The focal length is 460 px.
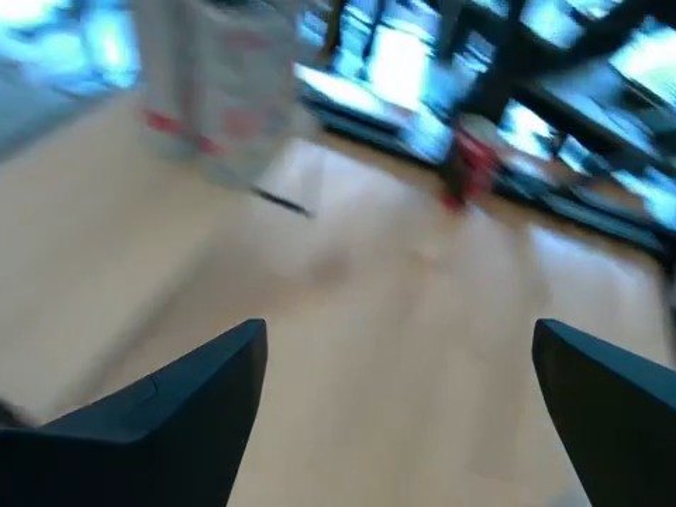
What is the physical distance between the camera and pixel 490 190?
2.363ft

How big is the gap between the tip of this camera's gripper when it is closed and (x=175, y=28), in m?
0.331

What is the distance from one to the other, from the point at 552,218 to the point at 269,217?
43.7cm

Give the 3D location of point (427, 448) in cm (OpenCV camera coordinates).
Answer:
(8.5, 18.6, 42.8)

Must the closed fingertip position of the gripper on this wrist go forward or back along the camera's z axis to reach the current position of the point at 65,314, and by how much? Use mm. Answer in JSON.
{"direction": "forward", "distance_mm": 198}

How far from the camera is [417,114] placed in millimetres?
824

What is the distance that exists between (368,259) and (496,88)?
301 millimetres

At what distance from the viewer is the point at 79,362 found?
286 mm

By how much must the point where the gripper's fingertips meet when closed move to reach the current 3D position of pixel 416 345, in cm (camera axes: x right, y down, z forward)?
(7.3, 8.2, 39.5)

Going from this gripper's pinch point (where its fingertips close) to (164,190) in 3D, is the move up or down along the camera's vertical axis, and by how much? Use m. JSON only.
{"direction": "up", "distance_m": 0.075}

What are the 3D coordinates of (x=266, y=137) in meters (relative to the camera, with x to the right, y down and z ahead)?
(-0.061, -0.100, 0.396)

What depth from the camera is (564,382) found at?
8.9 centimetres

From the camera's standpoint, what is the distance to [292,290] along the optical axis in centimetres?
53.1

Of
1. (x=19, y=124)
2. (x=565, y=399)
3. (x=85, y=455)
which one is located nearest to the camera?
(x=85, y=455)

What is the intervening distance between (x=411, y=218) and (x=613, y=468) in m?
0.584

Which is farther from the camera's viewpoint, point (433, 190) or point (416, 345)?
point (433, 190)

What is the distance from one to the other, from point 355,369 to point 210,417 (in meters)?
0.409

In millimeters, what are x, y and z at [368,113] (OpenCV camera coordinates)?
(54, -246, 802)

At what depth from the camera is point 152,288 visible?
33.1 cm

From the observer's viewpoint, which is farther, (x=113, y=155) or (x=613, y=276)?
(x=613, y=276)

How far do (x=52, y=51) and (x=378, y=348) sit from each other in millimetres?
2593

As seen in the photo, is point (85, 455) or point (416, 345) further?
point (416, 345)

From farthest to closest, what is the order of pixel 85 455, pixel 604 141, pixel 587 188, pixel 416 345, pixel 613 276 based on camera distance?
pixel 604 141 → pixel 587 188 → pixel 613 276 → pixel 416 345 → pixel 85 455

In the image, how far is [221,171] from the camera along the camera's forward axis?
0.418 m

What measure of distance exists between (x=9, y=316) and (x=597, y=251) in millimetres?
706

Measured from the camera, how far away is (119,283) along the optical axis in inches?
12.98

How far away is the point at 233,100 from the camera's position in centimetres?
35.9
